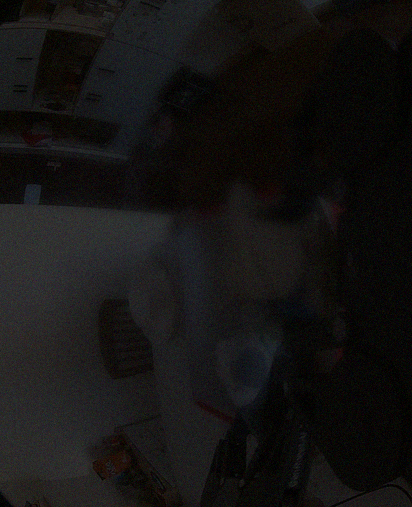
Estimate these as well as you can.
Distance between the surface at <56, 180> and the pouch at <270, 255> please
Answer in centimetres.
306.0
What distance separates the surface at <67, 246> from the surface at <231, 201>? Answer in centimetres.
118.3
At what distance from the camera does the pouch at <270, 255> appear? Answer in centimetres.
12.6
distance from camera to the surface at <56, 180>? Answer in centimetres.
227.1
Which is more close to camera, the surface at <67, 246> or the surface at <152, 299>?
surface at <152, 299>
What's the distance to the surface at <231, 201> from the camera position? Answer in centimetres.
15.4
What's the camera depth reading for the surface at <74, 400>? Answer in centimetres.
93.9
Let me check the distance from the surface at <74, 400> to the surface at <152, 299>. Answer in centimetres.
105.0
